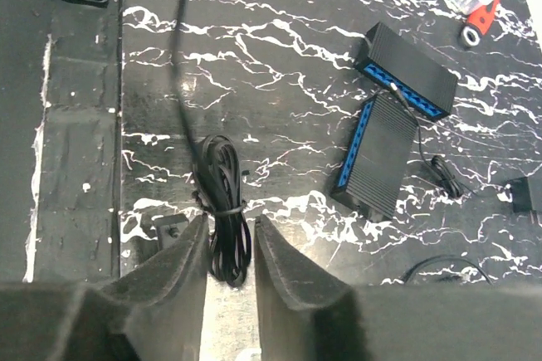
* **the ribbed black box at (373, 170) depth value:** 0.40 meters.
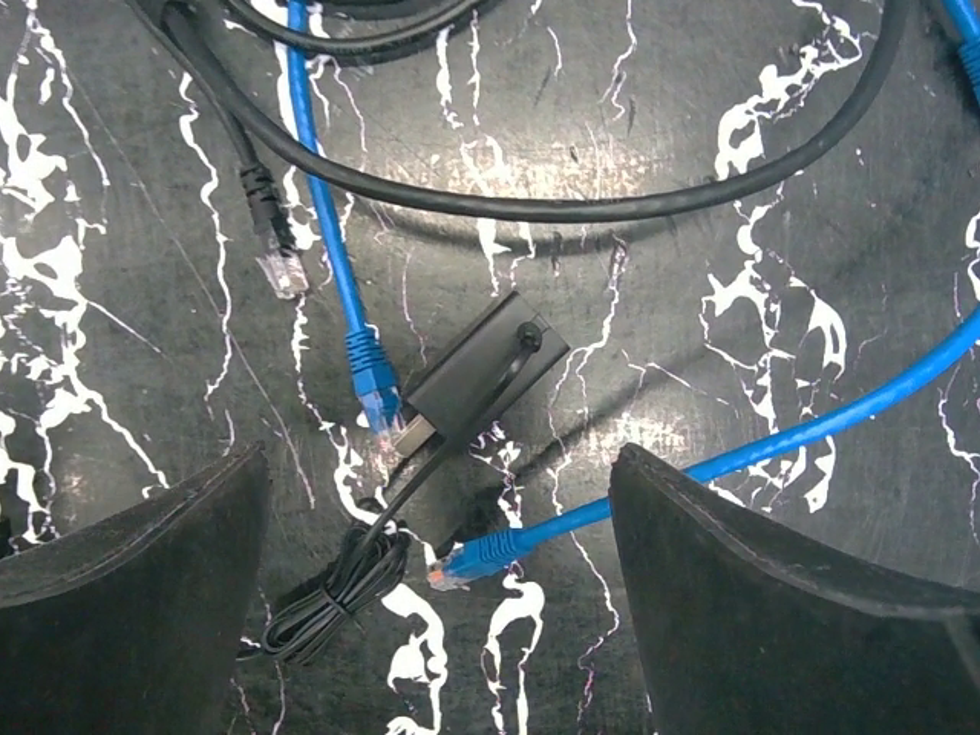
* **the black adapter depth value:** 0.21 meters.
